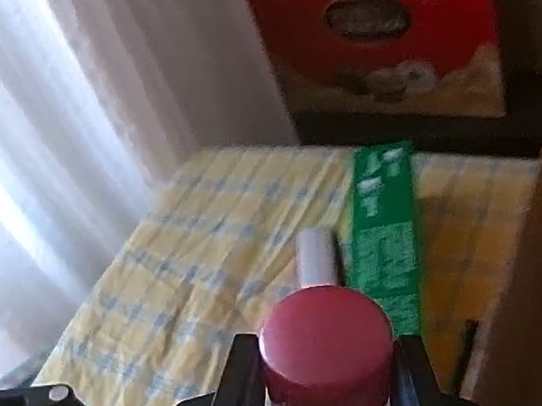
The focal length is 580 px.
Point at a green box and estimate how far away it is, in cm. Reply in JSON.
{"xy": [383, 205], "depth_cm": 35.1}
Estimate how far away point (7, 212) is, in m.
0.55
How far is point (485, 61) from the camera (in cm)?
67.7
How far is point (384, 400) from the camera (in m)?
0.11
